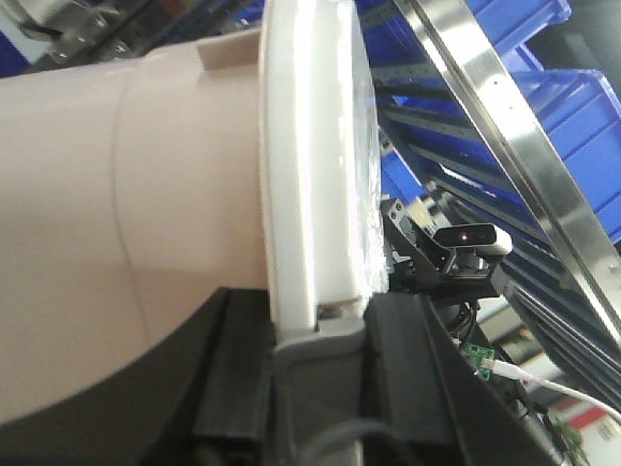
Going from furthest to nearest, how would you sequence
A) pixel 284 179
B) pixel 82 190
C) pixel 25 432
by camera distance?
pixel 82 190, pixel 284 179, pixel 25 432

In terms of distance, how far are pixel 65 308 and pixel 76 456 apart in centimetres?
8.6

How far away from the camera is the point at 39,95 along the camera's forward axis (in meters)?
0.139

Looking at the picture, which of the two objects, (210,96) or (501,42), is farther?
(501,42)

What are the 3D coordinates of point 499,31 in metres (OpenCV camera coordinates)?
(0.352, -0.376, 0.989)

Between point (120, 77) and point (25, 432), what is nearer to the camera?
point (25, 432)

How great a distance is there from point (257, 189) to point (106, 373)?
0.062 m

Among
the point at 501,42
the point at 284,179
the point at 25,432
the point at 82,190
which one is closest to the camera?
the point at 25,432

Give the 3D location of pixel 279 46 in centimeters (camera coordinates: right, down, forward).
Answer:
(-0.6, -3.3, 9.4)

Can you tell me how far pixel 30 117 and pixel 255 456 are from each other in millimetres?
107

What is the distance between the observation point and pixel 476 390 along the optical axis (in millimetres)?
80

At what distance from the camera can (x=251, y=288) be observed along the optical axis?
0.107m

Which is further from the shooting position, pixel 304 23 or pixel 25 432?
pixel 304 23

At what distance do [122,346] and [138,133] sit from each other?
0.052 m

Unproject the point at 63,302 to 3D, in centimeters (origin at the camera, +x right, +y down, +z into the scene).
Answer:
(-6.1, 1.7, 13.4)

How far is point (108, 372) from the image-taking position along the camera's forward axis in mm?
134

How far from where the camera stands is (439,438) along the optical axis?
0.071 m

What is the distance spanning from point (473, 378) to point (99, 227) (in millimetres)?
91

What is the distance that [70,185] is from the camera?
0.129 meters

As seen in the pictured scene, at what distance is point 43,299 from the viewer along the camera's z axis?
0.134 metres

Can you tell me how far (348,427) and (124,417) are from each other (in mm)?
38

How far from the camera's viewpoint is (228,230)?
0.388 ft

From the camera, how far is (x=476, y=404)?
0.077 m
